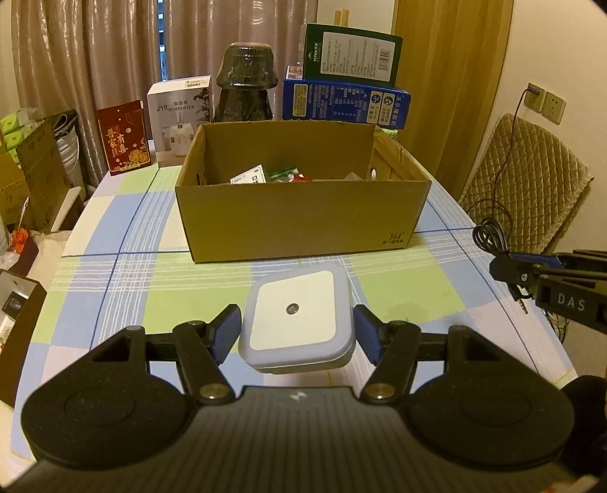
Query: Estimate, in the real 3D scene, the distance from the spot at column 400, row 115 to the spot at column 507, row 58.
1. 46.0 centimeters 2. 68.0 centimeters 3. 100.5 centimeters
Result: 2. 68.0 centimeters
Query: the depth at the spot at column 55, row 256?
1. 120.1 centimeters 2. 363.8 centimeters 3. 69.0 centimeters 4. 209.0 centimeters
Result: 3. 69.0 centimeters
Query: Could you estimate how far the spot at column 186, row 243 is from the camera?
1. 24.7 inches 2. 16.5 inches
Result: 2. 16.5 inches
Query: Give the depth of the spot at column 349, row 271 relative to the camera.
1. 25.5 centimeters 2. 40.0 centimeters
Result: 2. 40.0 centimeters
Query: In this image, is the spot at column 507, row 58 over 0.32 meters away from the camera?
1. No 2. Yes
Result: 2. Yes
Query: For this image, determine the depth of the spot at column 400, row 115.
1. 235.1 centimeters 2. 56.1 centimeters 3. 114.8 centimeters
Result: 2. 56.1 centimeters
